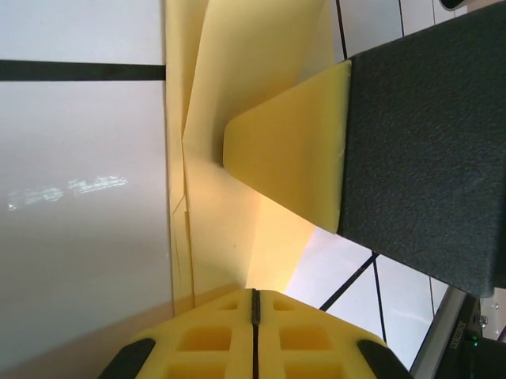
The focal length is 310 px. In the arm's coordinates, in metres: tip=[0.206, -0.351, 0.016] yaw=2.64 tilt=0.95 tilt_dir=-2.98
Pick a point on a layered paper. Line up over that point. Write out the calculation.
Layered paper: pixel (225, 232)
Spot straight below the gripper: (235, 299)
Gap right in the image ≈ -0.005 m
Gap up in the image ≈ 0.021 m
Image right, in the arm's axes = (cos(yaw), sin(yaw)) = (cos(2.64), sin(2.64)) = (-0.877, 0.481)
Image up, in the arm's axes = (-sin(yaw), cos(yaw)) = (-0.481, -0.877)
Move = gap right * image right + gap up * image up = -0.005 * (-0.877, 0.481) + 0.021 * (-0.481, -0.877) = (-0.006, -0.021) m
Goal = tip + move = (0.206, -0.351) + (-0.006, -0.021) = (0.200, -0.372) m
Distance to move = sqrt((-0.006)^2 + (-0.021)^2) = 0.022 m
Lined up before the move (within 0.02 m)? 0.022 >= 0.02, so no
